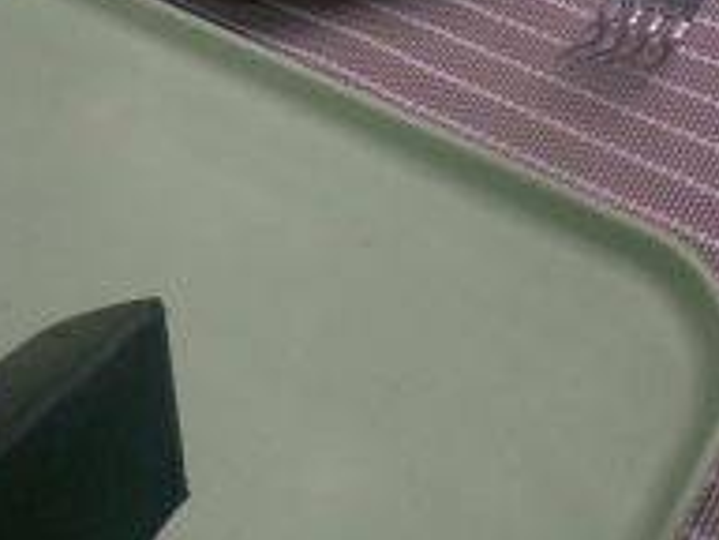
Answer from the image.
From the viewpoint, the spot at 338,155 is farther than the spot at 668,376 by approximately 49 mm.
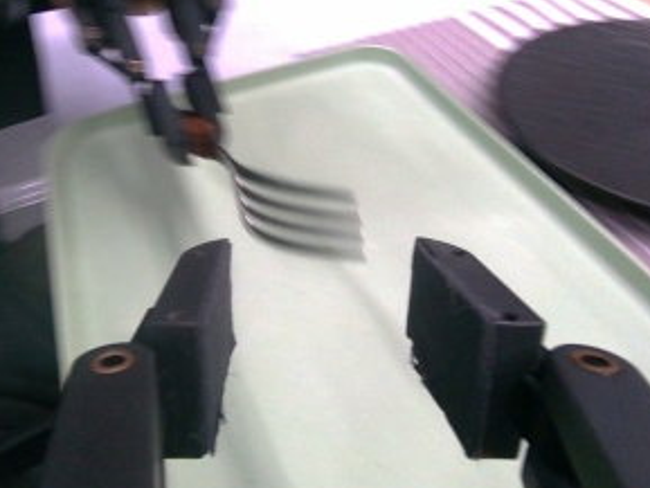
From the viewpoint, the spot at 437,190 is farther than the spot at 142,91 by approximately 86 mm.
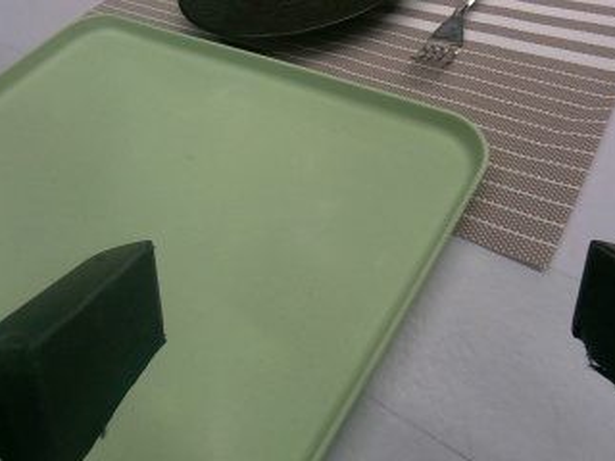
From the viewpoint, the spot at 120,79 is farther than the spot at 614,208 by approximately 137 mm.
